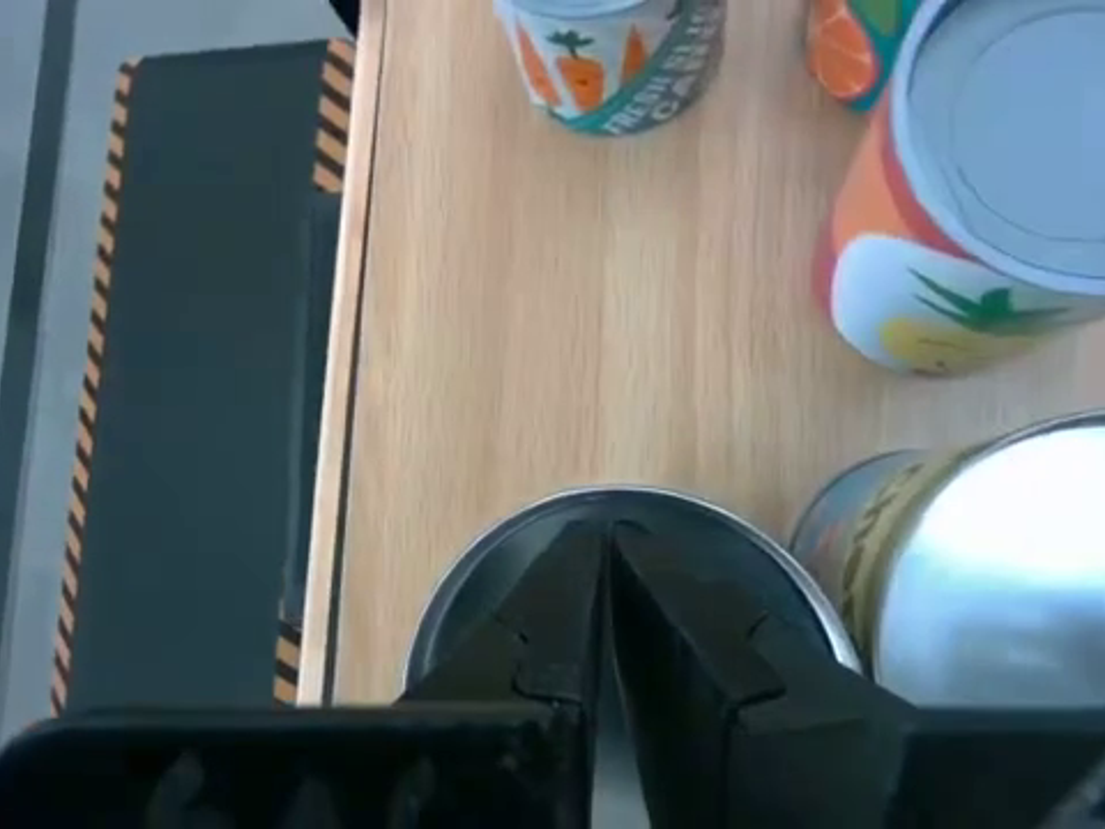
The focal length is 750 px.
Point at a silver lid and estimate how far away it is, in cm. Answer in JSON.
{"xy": [1073, 595], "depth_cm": 9.7}
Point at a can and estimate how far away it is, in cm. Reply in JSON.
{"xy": [613, 56], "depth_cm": 17.9}
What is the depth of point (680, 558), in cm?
9.2
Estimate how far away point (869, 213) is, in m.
0.146
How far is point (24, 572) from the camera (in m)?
1.312
